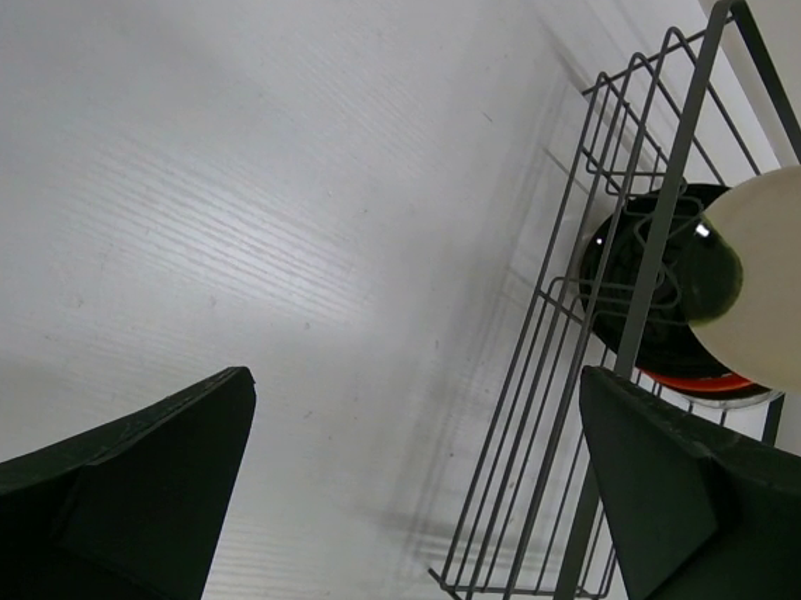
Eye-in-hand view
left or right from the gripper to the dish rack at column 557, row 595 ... right
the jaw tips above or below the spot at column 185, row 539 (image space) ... above
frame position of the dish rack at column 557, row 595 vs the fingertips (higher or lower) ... lower
